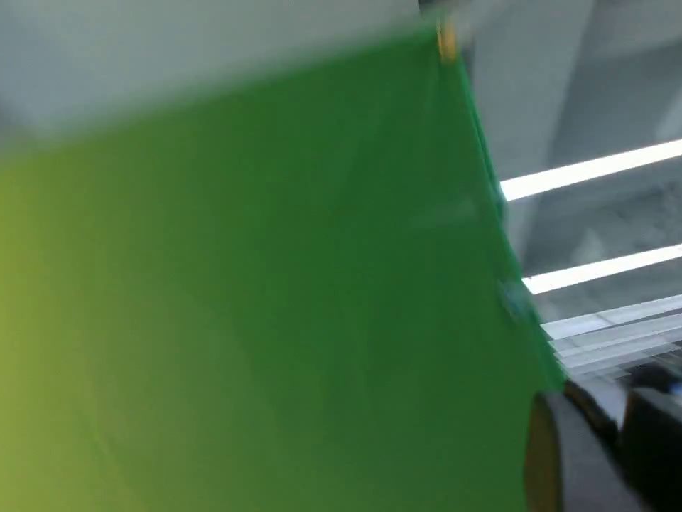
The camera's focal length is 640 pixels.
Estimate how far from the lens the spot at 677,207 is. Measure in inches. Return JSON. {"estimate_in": 179.4}
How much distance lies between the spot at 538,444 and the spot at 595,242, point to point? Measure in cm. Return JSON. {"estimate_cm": 484.0}
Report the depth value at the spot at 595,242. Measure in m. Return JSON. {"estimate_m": 4.589}
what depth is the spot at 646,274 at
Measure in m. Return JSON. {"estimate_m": 4.567}
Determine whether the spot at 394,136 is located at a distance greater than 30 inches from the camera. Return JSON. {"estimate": false}
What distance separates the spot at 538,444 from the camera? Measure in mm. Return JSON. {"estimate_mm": 97}
